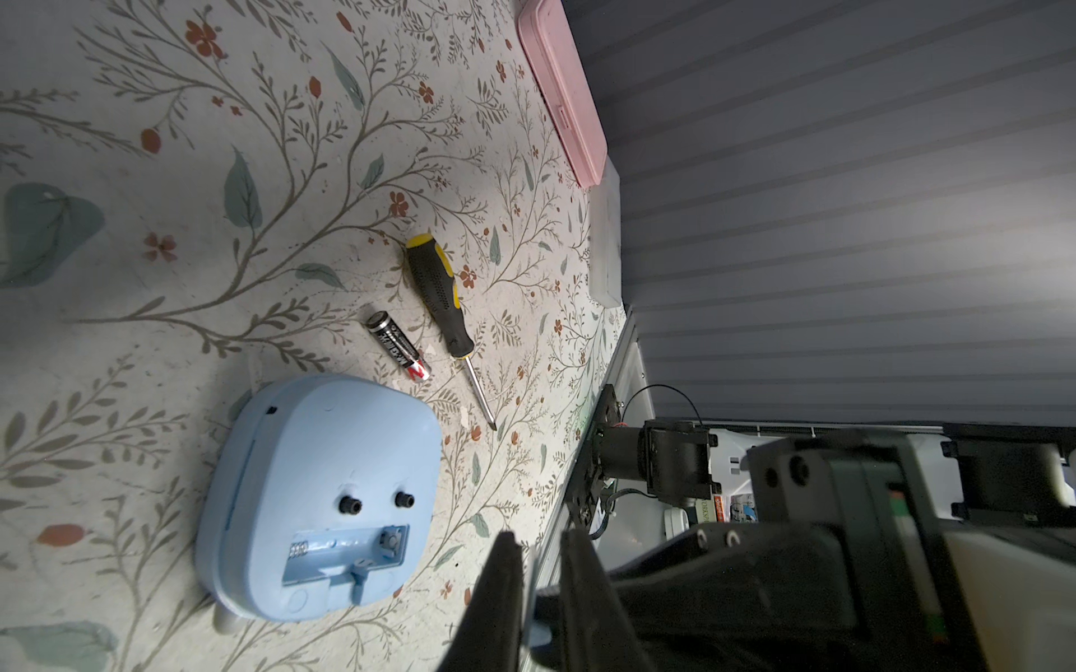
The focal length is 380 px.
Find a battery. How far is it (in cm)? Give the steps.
Pixel: (397, 346)
Edge pixels: (373, 316), (426, 380)
Size in pixels = sqrt((426 - 373)**2 + (380 - 316)**2) = 83 px
Actual size ~ 4.8 cm
Depth = focal length * actual size / size in pixels = 380 * 4.8 / 83 = 22.0 cm
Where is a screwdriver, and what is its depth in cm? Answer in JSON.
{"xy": [445, 315], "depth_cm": 24.9}
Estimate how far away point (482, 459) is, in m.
0.298
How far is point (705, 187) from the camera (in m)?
0.575
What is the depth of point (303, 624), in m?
0.175
